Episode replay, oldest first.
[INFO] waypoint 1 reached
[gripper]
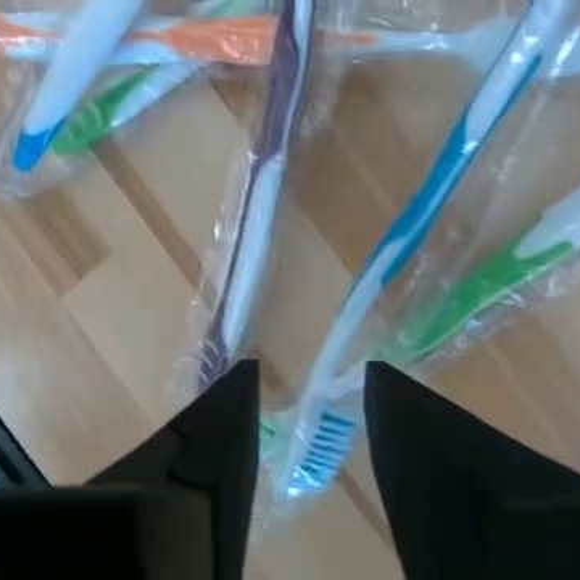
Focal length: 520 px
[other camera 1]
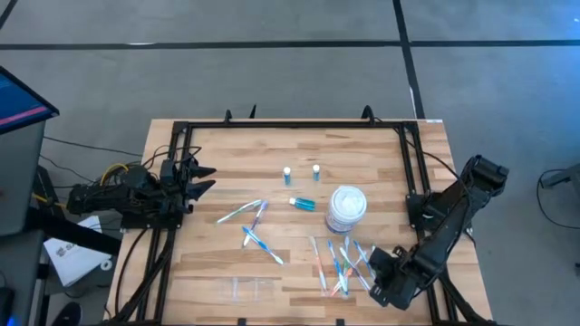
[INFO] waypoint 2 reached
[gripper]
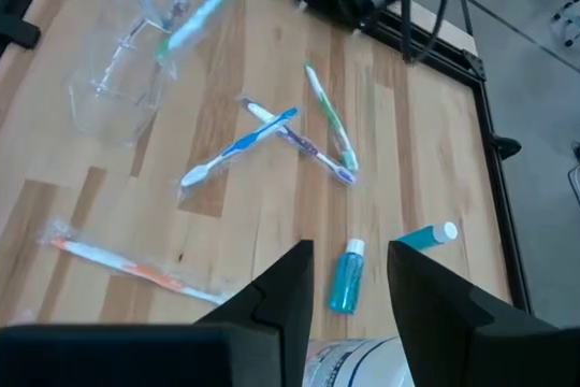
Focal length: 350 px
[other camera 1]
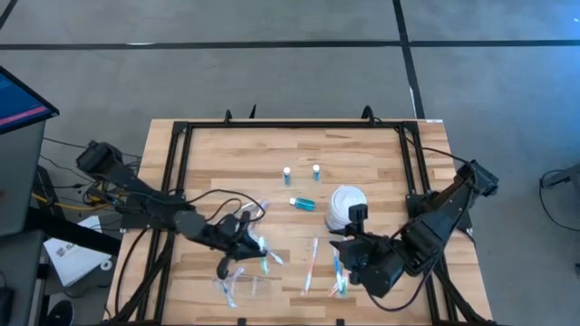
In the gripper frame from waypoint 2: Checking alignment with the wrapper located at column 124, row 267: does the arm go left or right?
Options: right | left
left
